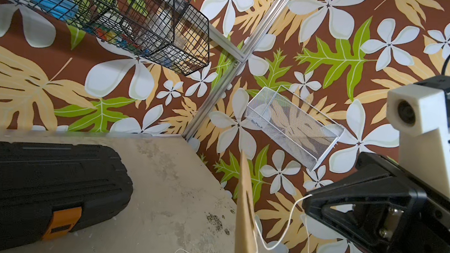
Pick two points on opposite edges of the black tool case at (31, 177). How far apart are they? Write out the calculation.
Real size ≈ 13.6 cm
Edge pixels: (31, 143), (31, 242)
Apparent size = 242 - 143 = 99 px
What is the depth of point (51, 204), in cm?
29.4
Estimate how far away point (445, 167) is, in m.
0.171
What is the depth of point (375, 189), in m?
0.186
